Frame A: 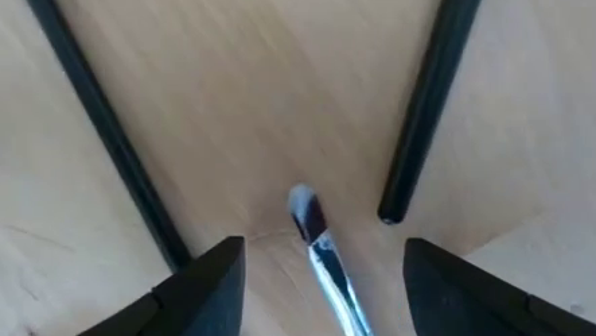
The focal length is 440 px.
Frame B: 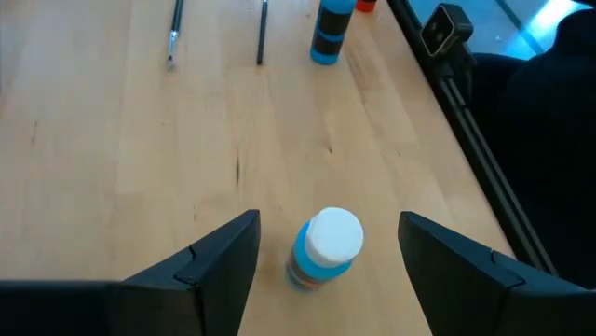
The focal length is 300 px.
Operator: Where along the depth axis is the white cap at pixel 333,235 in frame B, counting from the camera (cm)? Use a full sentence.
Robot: Judging by eye, the white cap at pixel 333,235 in frame B is 14.6 centimeters from the camera.
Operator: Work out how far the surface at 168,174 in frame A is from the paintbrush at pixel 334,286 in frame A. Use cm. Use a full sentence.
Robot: Taking depth into account, the surface at 168,174 in frame A and the paintbrush at pixel 334,286 in frame A are 5.2 centimeters apart.
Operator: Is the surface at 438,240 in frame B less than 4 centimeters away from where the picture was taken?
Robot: No
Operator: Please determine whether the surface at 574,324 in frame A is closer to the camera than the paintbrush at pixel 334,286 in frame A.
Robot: Yes
